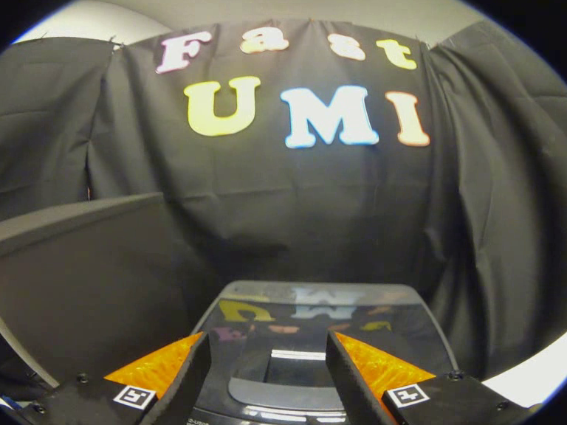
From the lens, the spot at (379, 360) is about 9.4 cm away.
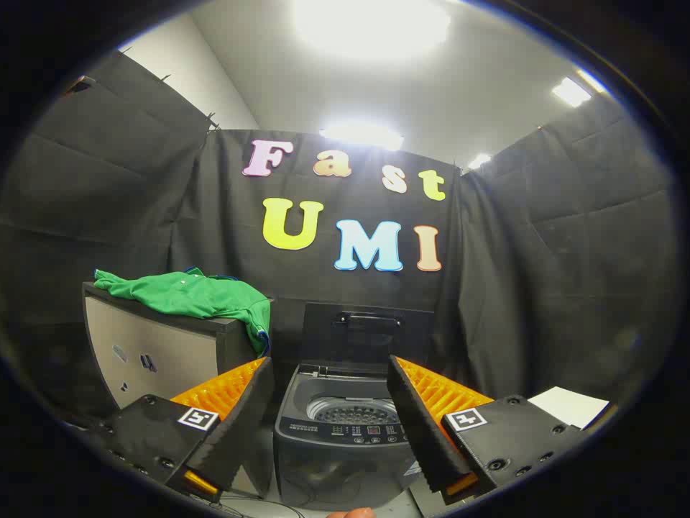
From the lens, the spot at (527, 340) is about 77.2 cm away.
